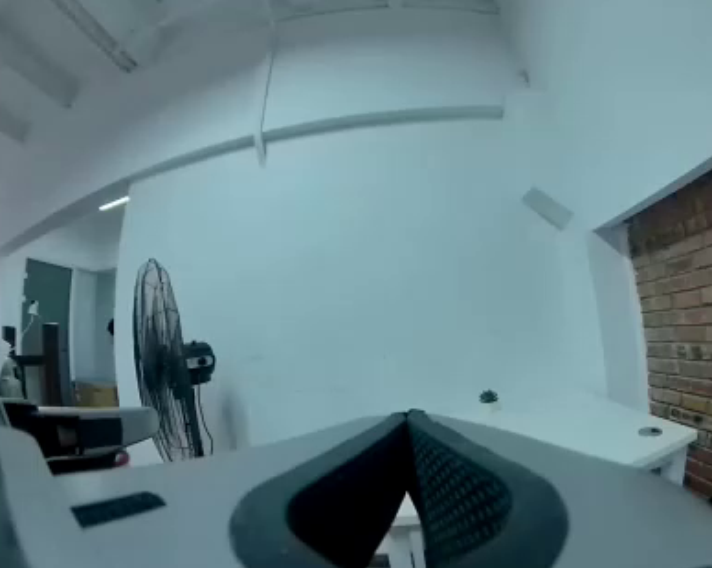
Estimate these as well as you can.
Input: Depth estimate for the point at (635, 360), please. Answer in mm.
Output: roughly 697 millimetres
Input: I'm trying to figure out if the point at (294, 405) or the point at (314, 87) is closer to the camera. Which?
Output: the point at (294, 405)
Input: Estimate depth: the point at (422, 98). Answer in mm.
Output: roughly 1144 millimetres
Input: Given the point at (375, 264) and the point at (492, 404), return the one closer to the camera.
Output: the point at (492, 404)
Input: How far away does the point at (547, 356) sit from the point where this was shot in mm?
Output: roughly 918 millimetres
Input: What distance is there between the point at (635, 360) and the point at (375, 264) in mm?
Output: roughly 1107 millimetres
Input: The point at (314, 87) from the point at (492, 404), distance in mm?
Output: roughly 1666 millimetres
